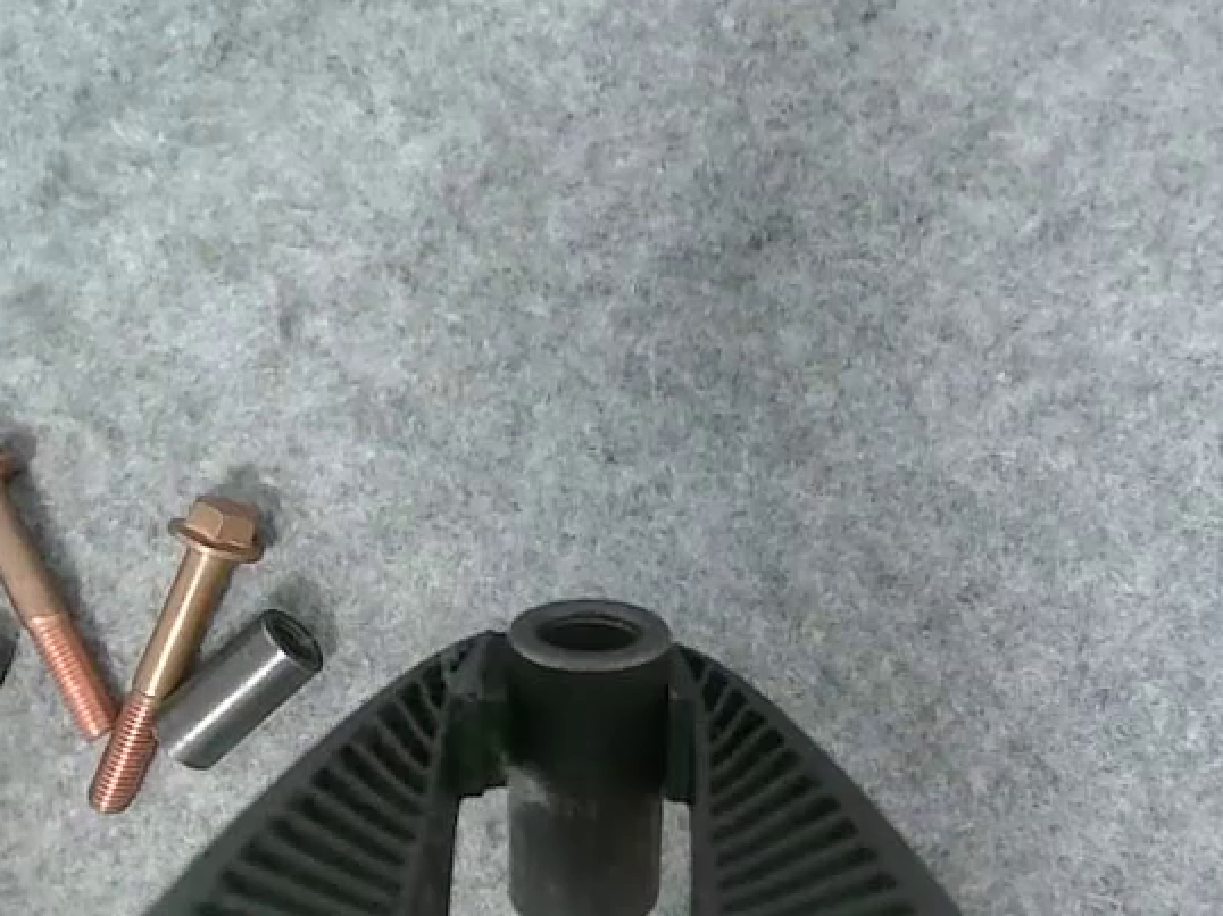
Q1. Set the gripper width for the loose sleeve at (239, 685): how wide is it? Reply in plain English.
A1. 1.7 cm

Q2. The black sleeve at (583, 753) vs the loose sleeve at (239, 685), which is nearer the lens? Reply in plain English.
A2. Going with the black sleeve.

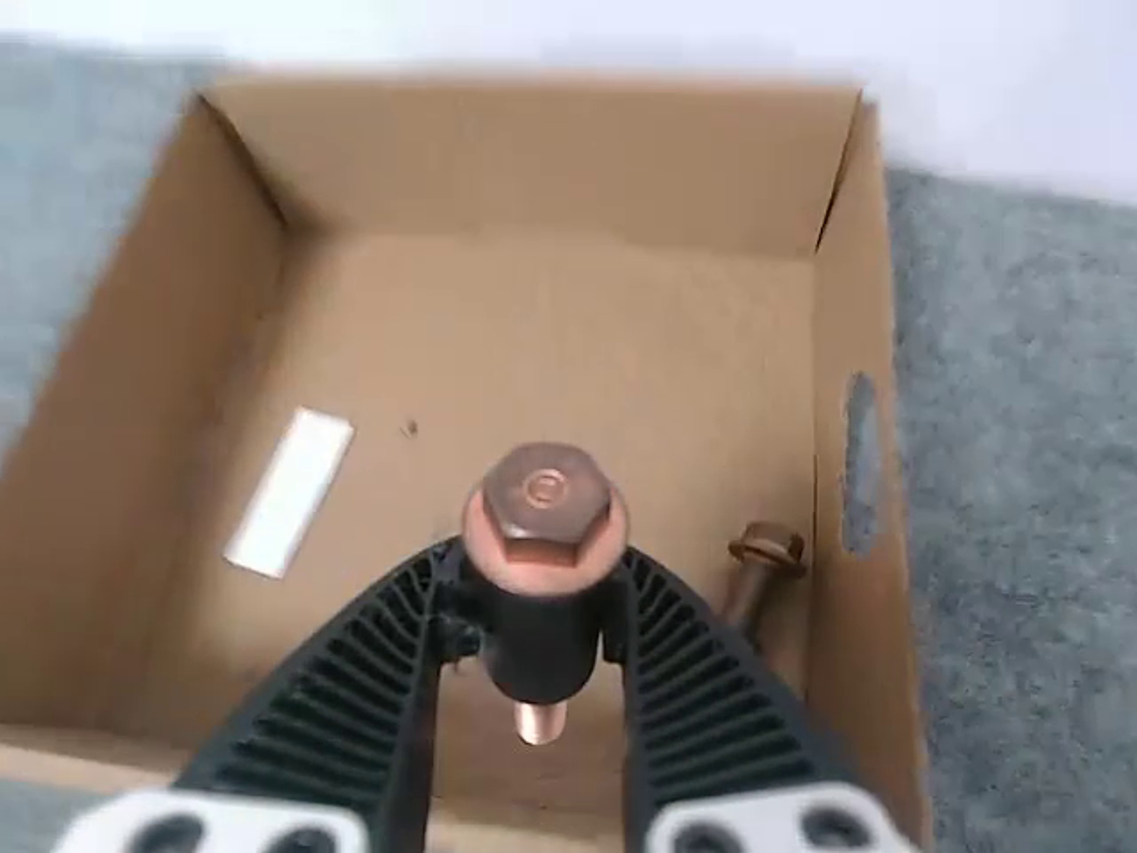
Q3. Set the gripper width for the white label: how wide is it? Reply in plain English.
A3. 2.0 cm

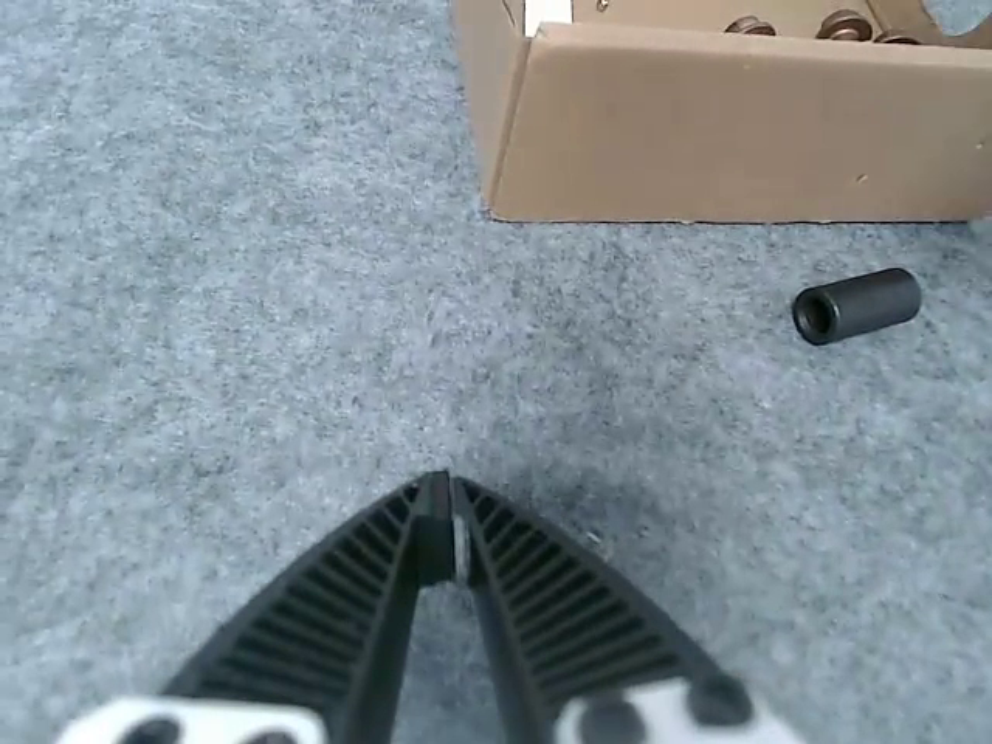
Q4. Set the gripper width for the sleeve: how wide is it? Reply in plain English.
A4. 1.8 cm

